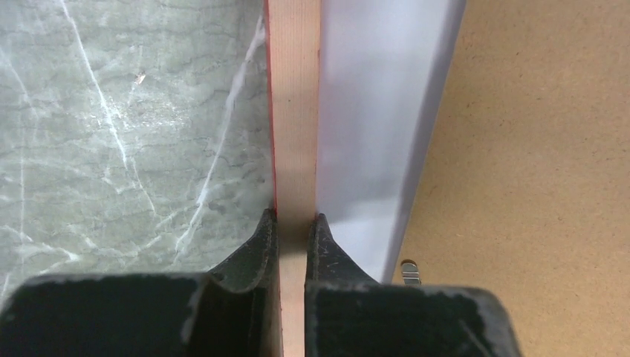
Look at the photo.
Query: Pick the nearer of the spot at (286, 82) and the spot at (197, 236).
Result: It looks like the spot at (286, 82) is nearer.
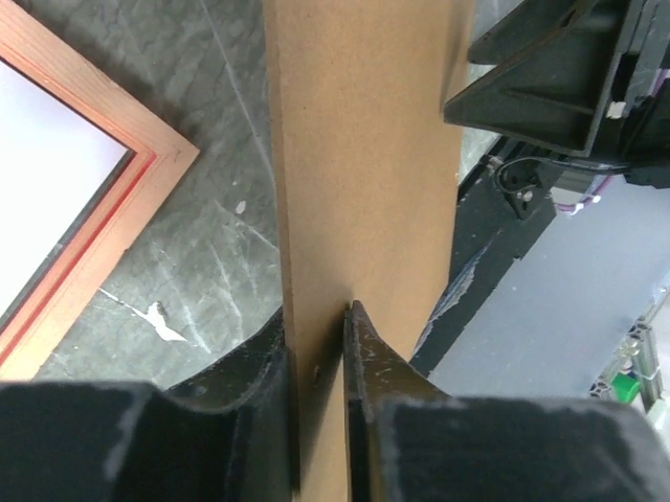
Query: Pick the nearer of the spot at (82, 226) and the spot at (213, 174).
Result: It looks like the spot at (82, 226) is nearer.
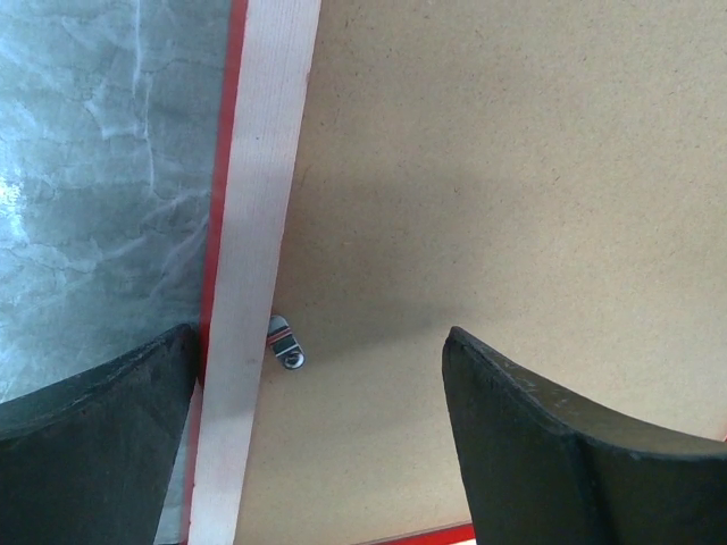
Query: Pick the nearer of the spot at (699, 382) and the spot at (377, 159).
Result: It looks like the spot at (377, 159) is nearer.
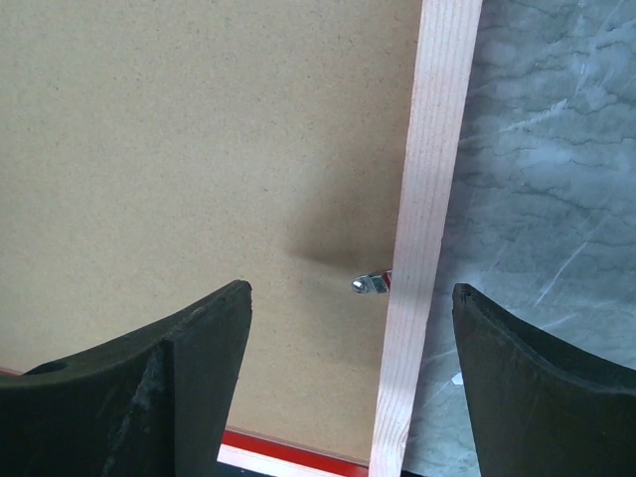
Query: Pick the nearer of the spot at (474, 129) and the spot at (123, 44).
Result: It looks like the spot at (474, 129) is nearer.
